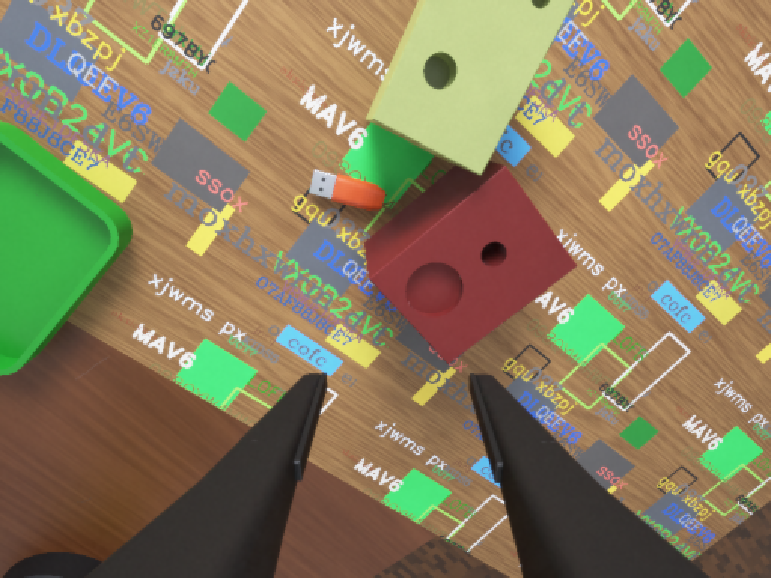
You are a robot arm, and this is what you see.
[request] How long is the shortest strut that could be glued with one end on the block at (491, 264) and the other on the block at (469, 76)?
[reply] 0.5 cm
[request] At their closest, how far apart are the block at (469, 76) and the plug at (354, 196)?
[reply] 2.6 cm
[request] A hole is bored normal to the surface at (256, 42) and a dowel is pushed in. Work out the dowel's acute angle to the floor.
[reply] 90 deg
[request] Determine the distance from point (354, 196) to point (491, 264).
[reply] 8.0 cm
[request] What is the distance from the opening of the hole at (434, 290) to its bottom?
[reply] 0.4 cm
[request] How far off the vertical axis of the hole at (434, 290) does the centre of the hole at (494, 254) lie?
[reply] 3.0 cm
